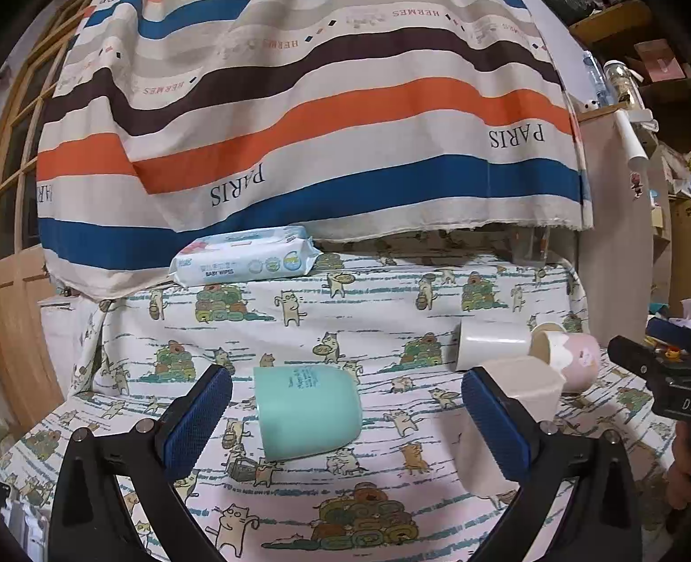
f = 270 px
does the camera sit more than 40 centimetres from the beige cup located at (535, 382)
no
does the camera sit more than 10 centimetres from the mint green cup located at (309, 412)
yes
does the camera sit more than 24 centimetres from the hanging striped cloth located at (302, 124)
yes
does the camera sit more than 40 centimetres from the spot at pixel (262, 505)
no
does the camera sit more than 70 centimetres from the spot at pixel (200, 162)
no
does the camera sit more than 70 centimetres from the spot at pixel (377, 279)
no
